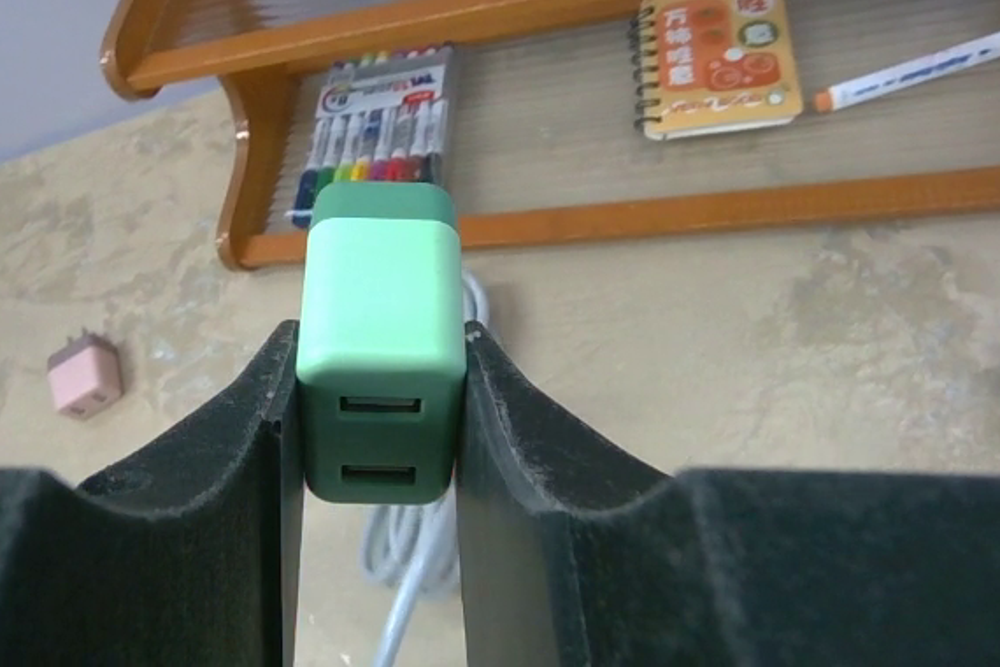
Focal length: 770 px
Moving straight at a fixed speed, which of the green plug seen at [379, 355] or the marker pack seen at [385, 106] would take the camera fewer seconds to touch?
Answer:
the green plug
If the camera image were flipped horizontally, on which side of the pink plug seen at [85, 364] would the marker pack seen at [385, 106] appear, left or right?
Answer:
left
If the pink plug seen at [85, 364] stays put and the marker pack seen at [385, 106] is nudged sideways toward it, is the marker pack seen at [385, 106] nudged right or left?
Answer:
left
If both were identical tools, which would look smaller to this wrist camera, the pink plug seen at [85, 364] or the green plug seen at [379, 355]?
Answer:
the pink plug
